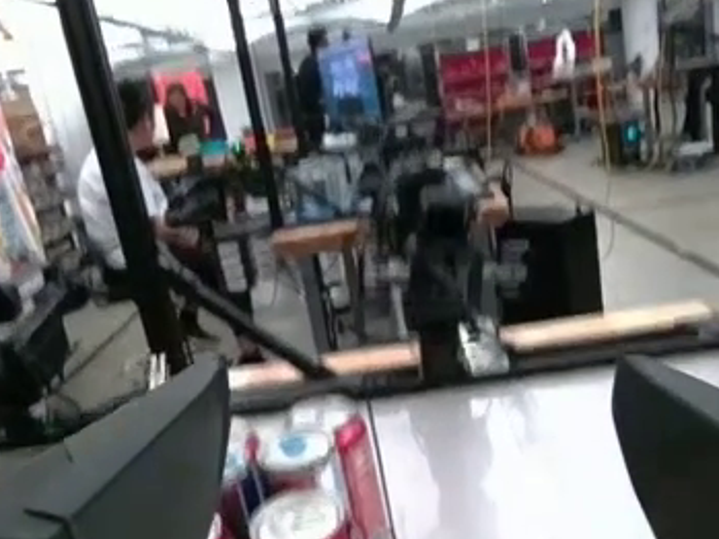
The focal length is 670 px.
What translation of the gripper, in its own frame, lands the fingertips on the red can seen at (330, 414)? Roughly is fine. Move 3 centimeters to the left, 20 centimeters down and 33 centimeters forward.
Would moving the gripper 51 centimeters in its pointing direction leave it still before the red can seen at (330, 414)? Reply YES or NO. NO
